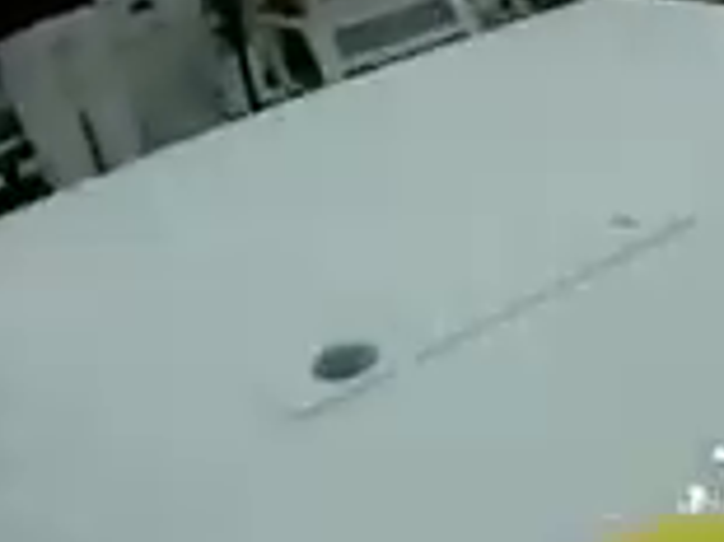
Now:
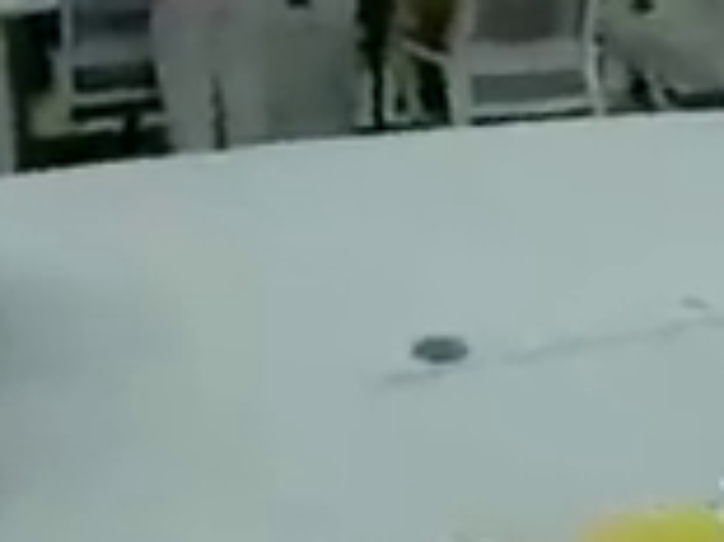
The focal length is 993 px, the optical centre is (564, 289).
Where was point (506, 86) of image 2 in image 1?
[372, 31]
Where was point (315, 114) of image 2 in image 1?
[184, 114]
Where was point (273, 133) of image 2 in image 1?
[141, 148]
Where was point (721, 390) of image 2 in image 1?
[685, 322]
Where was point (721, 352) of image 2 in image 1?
[672, 275]
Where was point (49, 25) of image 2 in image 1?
out of view
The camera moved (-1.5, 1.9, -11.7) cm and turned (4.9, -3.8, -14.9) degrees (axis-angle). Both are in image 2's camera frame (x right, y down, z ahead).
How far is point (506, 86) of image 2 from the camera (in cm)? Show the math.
Match in image 1: (372, 31)
Lens distortion: too large to triangulate
Depth by eye: about 289.9 cm
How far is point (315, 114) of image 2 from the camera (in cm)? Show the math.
Match in image 1: (184, 114)
Lens distortion: too large to triangulate
Depth by eye: about 327.2 cm
